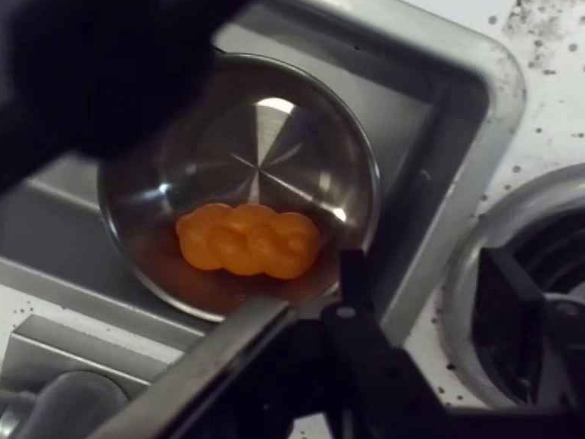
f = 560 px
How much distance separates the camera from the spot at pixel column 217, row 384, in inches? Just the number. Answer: 3.9
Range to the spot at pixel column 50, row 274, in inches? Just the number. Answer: 10.2
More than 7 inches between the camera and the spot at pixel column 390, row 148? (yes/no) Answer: Yes
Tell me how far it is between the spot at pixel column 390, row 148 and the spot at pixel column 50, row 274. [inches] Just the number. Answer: 6.4
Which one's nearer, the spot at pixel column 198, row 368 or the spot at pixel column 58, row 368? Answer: spot at pixel column 198, row 368
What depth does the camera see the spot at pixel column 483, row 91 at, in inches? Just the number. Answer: 8.3
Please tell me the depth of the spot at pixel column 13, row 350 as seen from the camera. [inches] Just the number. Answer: 11.8
